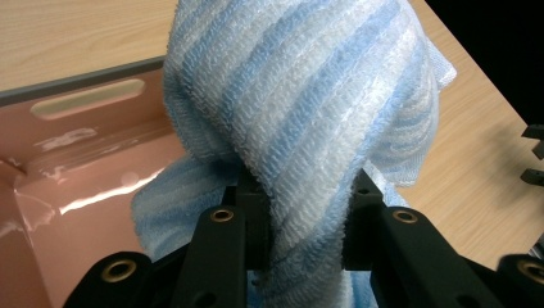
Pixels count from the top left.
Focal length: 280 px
For the log: distance between the surface at (185, 54) and the surface at (298, 172)?
=> 5.1 cm
How far is the surface at (295, 116) from where the picture was taken?
=> 7.8 cm
I'd like the distance from the camera to the surface at (226, 208).
=> 7.4 cm
Let me check the distance from the surface at (286, 82) to the surface at (465, 143).
=> 46.4 cm
the depth at the surface at (185, 54)?
=> 8.8 cm
distance camera the surface at (286, 82)
=> 8.0 cm
